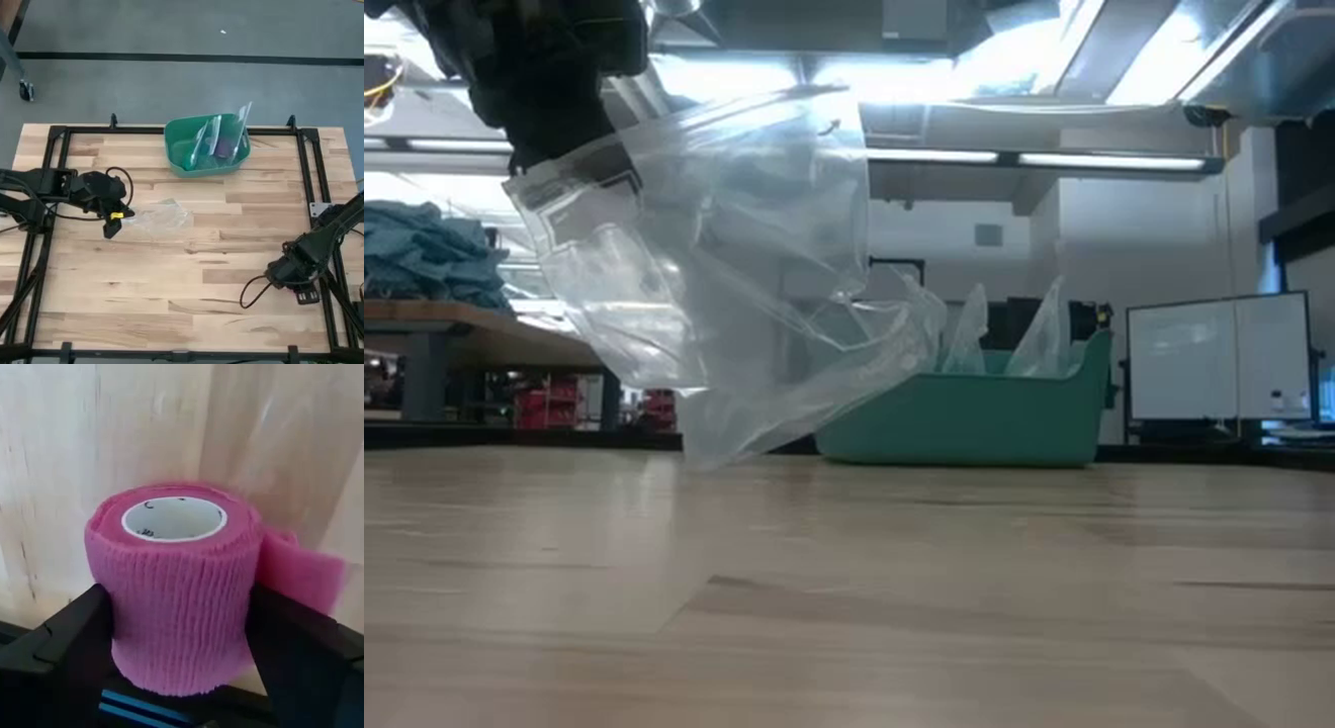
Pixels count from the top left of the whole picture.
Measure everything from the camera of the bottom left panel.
the bandage near (x=174, y=601) left/right from fingers: 0.003 m to the left
